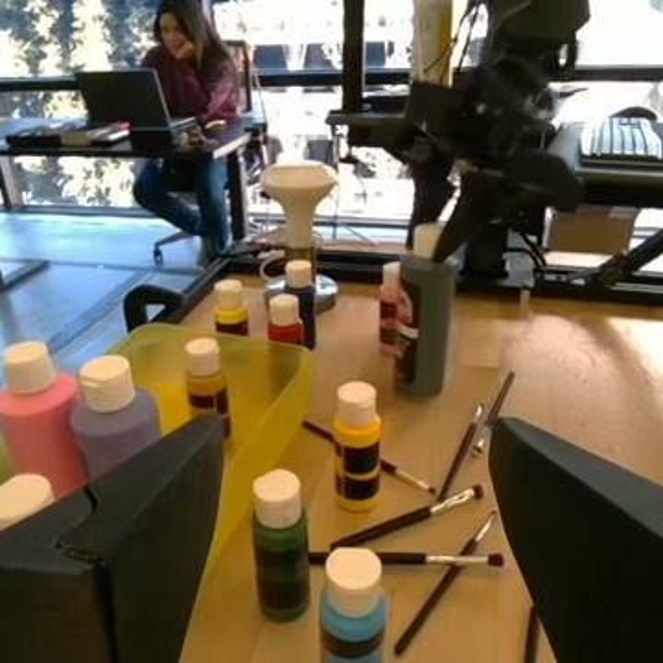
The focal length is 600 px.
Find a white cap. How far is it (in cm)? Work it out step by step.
Position in the image: (354, 562)
Edge pixels: (353, 549), (353, 617)
Span in pixels = 617 - 549 = 68 px
True span ~ 3.1 cm
Depth = focal length * true span / span in pixels = 600 * 3.1 / 68 = 27.4 cm
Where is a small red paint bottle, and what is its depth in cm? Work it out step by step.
Position in the image: (284, 330)
Edge pixels: (285, 293), (285, 341)
Span in pixels = 341 - 293 = 48 px
True span ~ 4.6 cm
Depth = focal length * true span / span in pixels = 600 * 4.6 / 48 = 57.5 cm
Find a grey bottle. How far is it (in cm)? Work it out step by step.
Position in the image: (428, 277)
Edge pixels: (397, 308), (449, 311)
Span in pixels = sqrt((449 - 397)**2 + (311 - 308)**2) = 52 px
True span ~ 4.5 cm
Depth = focal length * true span / span in pixels = 600 * 4.5 / 52 = 51.9 cm
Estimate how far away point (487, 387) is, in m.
0.597
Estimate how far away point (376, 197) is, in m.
3.353
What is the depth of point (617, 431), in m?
0.527
